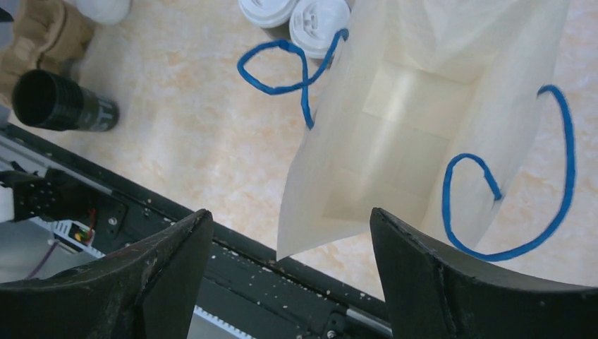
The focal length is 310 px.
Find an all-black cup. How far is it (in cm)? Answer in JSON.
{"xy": [55, 105], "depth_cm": 44.6}
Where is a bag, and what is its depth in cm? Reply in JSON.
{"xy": [412, 81], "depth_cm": 47.6}
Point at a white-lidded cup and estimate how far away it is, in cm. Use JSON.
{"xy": [320, 15], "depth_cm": 40.4}
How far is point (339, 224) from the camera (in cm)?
48.7
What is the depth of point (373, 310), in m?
0.479
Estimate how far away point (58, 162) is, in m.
0.612
